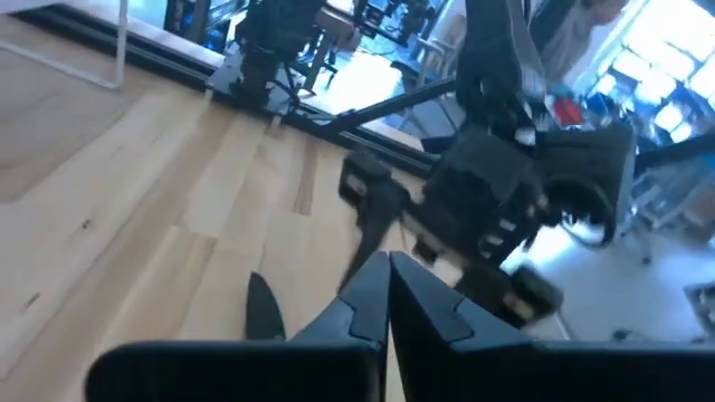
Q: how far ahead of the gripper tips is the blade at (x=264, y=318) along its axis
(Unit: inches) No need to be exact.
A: Approx. 6 inches.
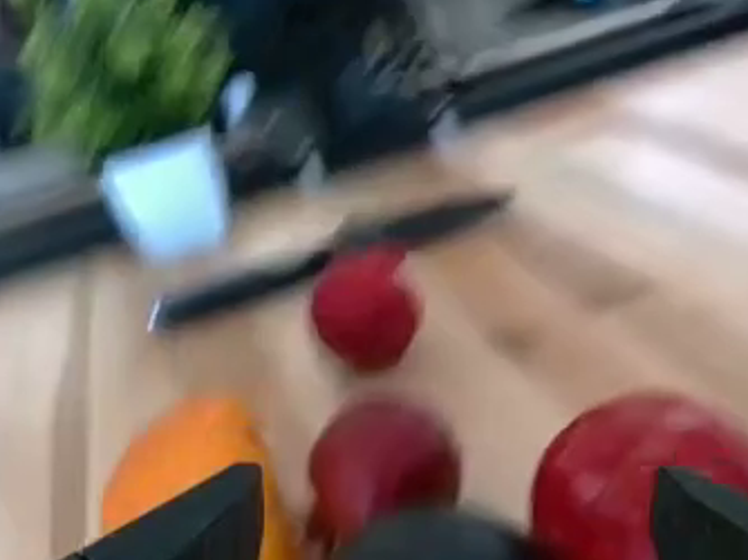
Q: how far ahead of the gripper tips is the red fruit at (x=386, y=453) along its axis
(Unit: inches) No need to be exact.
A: Approx. 4 inches.
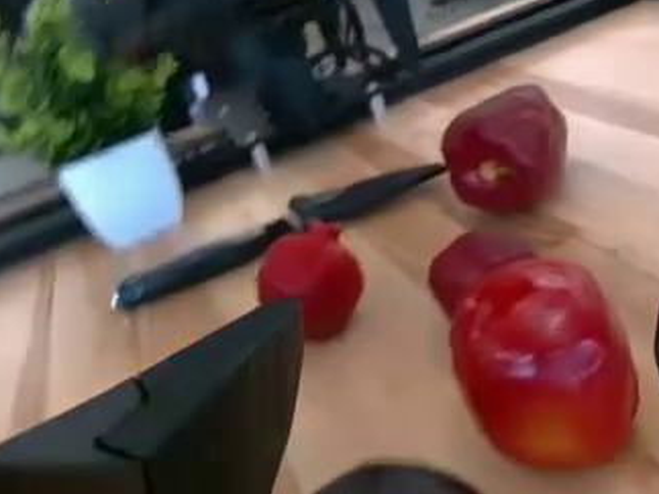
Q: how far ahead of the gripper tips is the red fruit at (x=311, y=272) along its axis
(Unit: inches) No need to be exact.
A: Approx. 6 inches.
